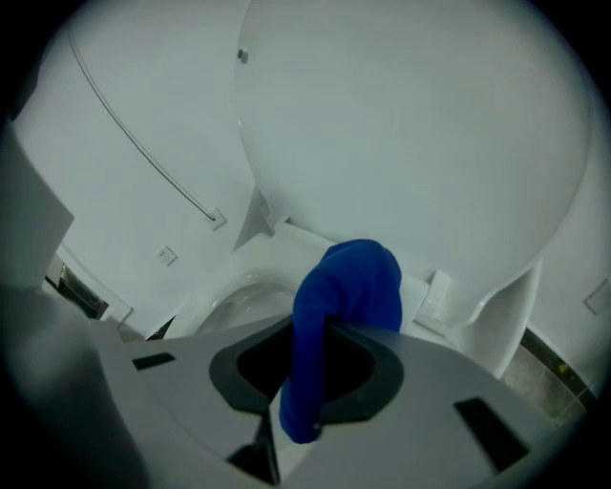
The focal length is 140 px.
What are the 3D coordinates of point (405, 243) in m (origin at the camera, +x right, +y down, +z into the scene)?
(0.085, -0.002, 0.113)

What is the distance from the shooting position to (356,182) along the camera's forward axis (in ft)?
0.411

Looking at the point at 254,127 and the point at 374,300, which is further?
the point at 254,127

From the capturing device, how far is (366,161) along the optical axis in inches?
4.21

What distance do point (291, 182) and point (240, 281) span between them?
173 mm

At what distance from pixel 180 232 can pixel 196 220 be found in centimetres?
10.6

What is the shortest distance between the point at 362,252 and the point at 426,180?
7.1cm

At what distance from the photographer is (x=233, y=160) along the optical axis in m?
0.576

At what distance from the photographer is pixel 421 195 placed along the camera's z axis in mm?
85

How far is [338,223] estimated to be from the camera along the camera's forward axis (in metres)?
0.172

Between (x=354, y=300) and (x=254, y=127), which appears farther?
(x=254, y=127)

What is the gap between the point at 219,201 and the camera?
2.053 feet

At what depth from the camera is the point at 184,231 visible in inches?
23.25

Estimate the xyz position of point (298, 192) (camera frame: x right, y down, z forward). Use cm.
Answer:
(-1.5, -7.5, 19.8)

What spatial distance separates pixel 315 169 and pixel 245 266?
18.3 centimetres

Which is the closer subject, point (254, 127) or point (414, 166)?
point (414, 166)

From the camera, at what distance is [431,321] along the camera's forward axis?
0.089 meters

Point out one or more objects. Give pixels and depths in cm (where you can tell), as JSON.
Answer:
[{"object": "raised lid", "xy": [410, 125]}, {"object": "cloth", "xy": [348, 287], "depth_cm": 10.1}]
